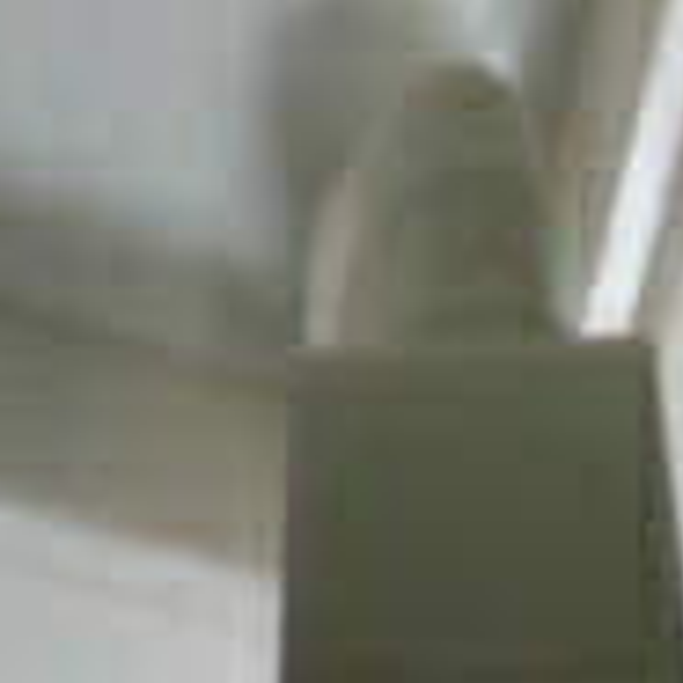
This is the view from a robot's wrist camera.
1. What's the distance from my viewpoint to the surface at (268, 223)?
approximately 18.3 centimetres
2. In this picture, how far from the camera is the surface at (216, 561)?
approximately 18.0 centimetres
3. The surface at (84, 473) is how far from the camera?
approximately 18.2 centimetres
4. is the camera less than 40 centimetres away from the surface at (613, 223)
yes
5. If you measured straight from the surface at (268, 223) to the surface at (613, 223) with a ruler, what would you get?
approximately 5.5 centimetres
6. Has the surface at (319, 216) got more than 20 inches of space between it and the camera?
no
